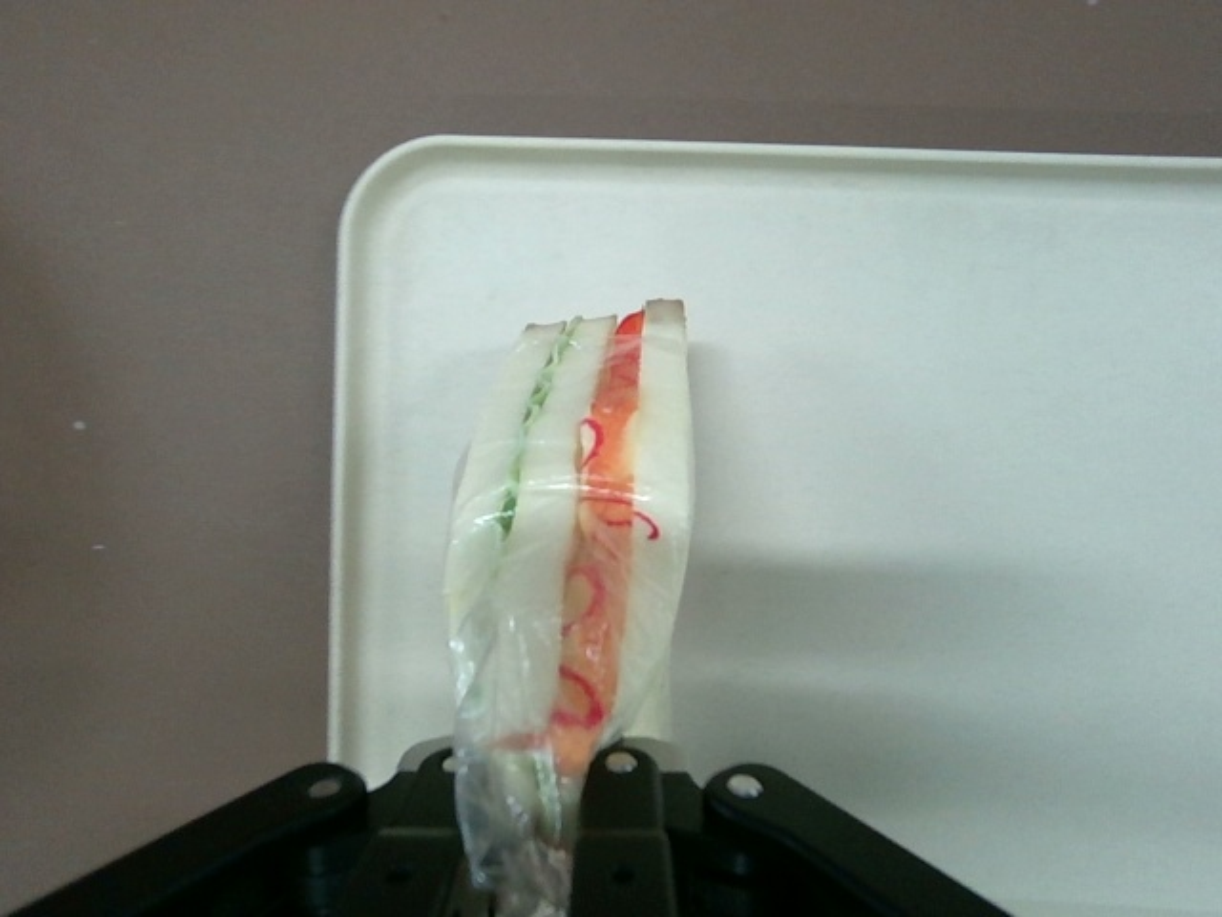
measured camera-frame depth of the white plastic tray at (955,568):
9.7 inches
